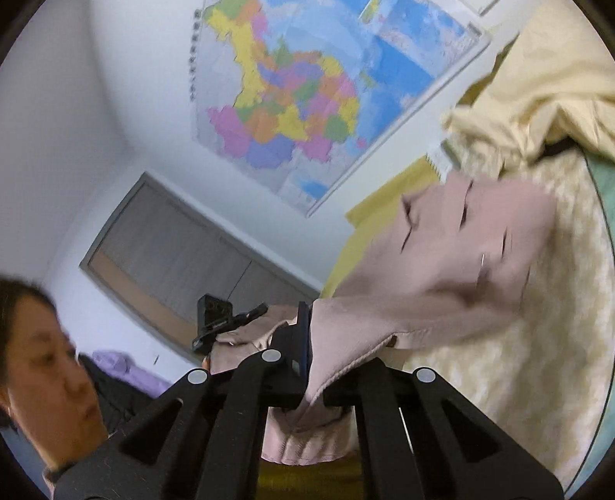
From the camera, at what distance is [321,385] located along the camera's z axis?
0.069 m

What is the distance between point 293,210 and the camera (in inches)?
41.45

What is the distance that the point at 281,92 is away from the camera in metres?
0.527

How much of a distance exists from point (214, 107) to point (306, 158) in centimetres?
37.7

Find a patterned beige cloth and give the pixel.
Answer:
(540, 346)

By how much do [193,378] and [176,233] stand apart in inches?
67.31

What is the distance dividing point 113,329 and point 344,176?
1.849 m

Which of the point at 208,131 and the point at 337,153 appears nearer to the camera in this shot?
the point at 337,153

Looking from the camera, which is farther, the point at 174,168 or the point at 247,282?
the point at 247,282

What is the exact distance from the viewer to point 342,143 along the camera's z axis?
605 mm

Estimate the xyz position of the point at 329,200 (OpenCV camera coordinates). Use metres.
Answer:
(0.082, -0.183, 0.864)

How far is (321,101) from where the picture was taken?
1.662 feet

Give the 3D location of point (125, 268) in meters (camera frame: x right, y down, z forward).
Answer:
(-1.301, 0.131, 1.359)

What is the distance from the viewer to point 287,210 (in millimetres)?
1078

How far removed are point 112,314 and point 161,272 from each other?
1.835 feet

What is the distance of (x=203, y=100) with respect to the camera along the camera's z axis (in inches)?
26.04

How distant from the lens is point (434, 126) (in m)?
0.416

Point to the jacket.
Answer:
[454, 261]
